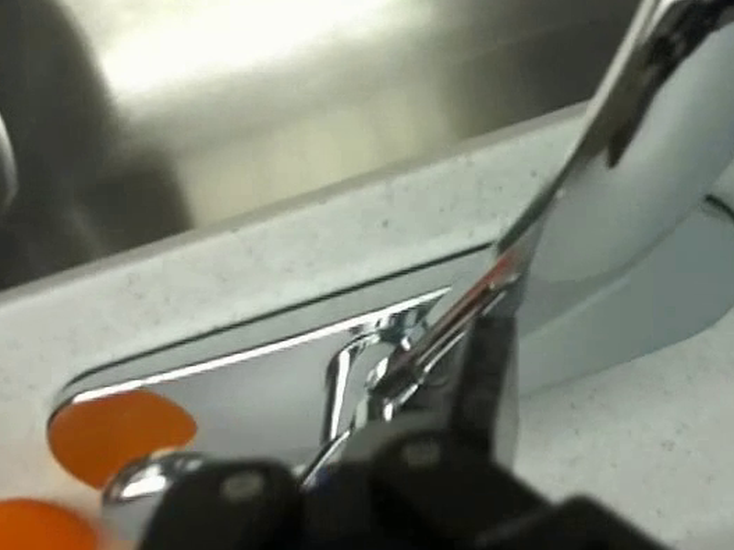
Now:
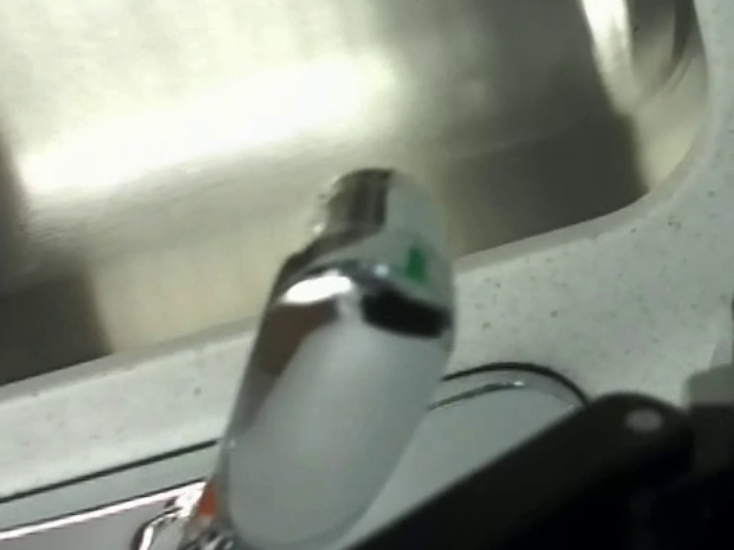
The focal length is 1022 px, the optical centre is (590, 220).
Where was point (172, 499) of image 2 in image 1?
[360, 326]
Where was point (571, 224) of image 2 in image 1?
hidden
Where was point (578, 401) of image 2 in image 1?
out of view
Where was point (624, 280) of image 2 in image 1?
out of view
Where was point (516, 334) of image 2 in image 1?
hidden
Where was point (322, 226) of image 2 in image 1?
out of view
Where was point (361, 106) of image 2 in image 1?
out of view
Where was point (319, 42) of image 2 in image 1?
out of view
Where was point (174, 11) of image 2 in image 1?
out of view
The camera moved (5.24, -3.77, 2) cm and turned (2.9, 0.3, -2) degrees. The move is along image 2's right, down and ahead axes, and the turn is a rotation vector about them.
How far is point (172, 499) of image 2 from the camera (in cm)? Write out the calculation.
In image 1: (360, 326)
Lens distortion: small
With the camera's turn undone = (360, 326) rotated by (-2.9, -0.3, 2) degrees = (348, 370)
Disparity in x = 348 - 172 = 176 px
Pixels from centre = 348 - 590 = -242 px
Depth = (focal length · move right - pixels from centre · move ahead) / disparity = (1022 · 5.24 - (-242) · 2) / 176 = (5355.28 - (-484)) / 176 = 5839.28 / 176 = 33.2 cm
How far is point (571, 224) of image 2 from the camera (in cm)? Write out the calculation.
In image 1: hidden, so can't triangulate
Depth by eye ≈ 31.5 cm
